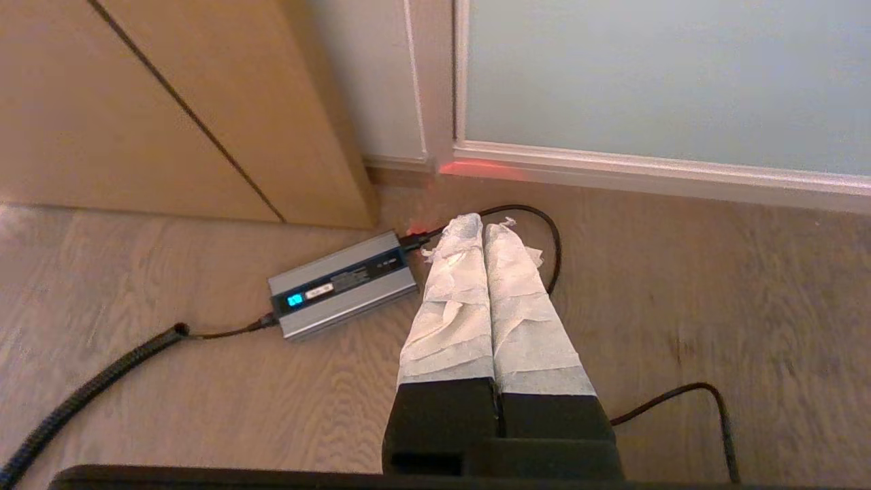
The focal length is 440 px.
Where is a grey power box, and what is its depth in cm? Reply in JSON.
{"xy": [324, 291], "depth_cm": 70.1}
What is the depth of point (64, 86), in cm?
47.1
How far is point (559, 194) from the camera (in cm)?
80.7
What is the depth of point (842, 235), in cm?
76.0
